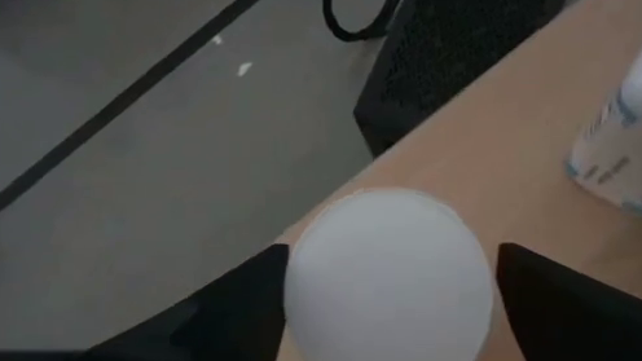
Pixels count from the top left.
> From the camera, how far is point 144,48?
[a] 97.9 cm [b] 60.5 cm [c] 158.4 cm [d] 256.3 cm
[c] 158.4 cm
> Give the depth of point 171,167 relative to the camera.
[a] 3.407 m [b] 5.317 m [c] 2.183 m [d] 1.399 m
[d] 1.399 m
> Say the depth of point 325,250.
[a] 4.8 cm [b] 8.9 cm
[b] 8.9 cm
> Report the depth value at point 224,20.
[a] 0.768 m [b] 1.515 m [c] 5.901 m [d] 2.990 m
[b] 1.515 m
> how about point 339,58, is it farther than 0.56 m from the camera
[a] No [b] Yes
[b] Yes
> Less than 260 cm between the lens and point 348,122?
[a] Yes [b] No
[a] Yes
